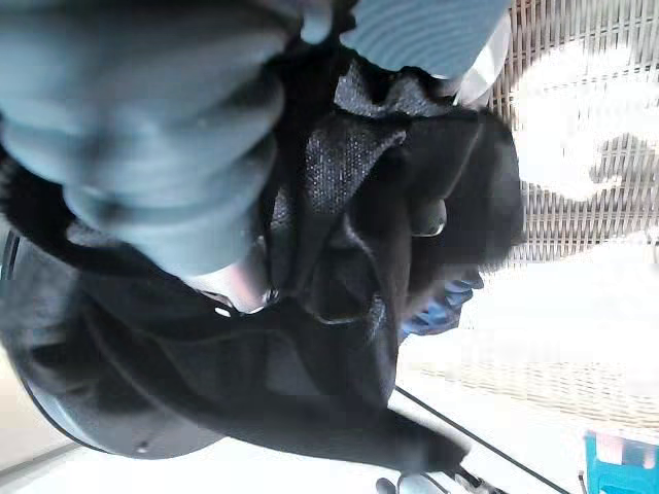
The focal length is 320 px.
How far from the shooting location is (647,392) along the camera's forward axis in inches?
14.03

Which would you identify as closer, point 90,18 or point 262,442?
point 90,18

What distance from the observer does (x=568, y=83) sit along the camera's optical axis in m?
0.25

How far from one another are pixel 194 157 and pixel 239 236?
0.02 meters

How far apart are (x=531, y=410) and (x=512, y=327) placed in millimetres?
115

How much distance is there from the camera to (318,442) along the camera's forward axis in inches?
4.16

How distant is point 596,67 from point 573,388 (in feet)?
1.18

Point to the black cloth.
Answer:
(341, 257)

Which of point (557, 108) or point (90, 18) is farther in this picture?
point (557, 108)

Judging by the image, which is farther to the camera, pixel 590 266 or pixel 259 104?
pixel 590 266

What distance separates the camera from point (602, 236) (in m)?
0.29

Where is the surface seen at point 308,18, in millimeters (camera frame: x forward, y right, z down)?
(57, -1, -43)

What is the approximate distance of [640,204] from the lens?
0.27 meters

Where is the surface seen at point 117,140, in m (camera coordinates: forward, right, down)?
(0.040, -0.024, -0.015)

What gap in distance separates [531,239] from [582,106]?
0.12 meters

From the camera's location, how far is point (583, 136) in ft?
0.86

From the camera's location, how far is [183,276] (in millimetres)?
70

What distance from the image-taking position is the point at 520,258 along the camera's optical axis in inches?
13.51
